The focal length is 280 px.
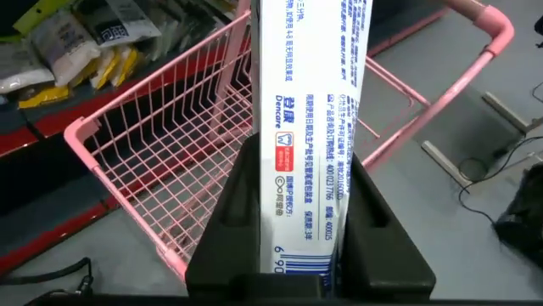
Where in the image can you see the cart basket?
[153,153]

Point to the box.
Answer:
[310,101]

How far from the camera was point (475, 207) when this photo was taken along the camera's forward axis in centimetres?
131.1

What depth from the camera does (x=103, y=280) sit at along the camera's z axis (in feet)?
3.06

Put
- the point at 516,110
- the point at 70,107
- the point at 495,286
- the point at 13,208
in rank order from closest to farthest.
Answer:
the point at 70,107, the point at 13,208, the point at 495,286, the point at 516,110

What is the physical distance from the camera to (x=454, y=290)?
44.21 inches

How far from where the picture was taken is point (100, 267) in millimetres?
946

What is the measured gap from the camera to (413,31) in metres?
1.94

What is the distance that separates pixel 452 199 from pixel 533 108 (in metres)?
1.03

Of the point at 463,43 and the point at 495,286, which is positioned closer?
the point at 495,286

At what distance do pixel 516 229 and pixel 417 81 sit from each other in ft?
3.17

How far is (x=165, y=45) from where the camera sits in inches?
28.75

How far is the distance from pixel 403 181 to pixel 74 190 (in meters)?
1.35

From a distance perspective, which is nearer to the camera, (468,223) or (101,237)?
(101,237)

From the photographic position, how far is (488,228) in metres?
1.27

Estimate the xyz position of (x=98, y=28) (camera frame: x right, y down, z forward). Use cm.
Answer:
(-40.0, -30.3, 65.8)

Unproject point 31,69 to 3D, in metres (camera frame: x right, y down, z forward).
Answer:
(-0.541, -0.199, 0.638)

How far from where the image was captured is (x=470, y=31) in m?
2.09

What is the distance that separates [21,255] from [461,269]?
1.64m
